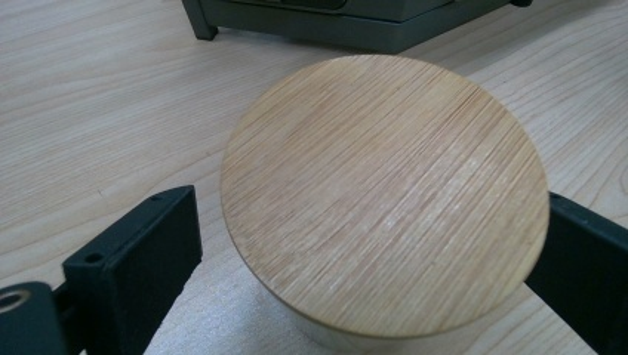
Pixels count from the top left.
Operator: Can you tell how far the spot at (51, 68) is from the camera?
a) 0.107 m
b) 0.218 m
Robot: b)
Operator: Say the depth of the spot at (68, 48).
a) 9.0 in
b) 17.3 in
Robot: a)
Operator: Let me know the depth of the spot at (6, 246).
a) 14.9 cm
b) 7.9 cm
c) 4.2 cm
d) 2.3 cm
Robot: a)
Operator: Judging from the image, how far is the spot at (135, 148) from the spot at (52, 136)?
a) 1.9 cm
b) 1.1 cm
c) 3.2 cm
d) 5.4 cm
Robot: d)
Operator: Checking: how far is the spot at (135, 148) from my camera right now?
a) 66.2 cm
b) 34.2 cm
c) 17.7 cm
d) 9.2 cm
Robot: c)
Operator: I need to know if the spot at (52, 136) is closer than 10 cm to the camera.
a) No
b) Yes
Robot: a)
